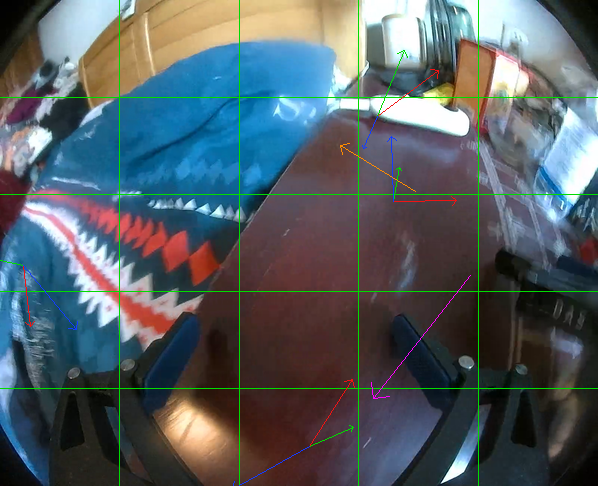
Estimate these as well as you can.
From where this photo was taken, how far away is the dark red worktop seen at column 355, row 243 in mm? Approx. 134 mm
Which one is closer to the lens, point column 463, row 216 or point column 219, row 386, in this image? Point column 219, row 386
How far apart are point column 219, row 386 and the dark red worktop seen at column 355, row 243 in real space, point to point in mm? Approx. 108 mm
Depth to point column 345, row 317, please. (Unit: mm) Approx. 111 mm
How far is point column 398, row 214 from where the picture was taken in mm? Approx. 146 mm
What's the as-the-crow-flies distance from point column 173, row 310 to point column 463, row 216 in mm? Approx. 234 mm
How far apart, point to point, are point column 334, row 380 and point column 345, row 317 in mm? Approx. 32 mm
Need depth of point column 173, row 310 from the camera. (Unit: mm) Approx. 154 mm
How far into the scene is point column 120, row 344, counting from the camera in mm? Approx. 145 mm
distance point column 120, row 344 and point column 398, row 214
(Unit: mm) Approx. 247 mm
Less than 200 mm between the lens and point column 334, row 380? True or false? True
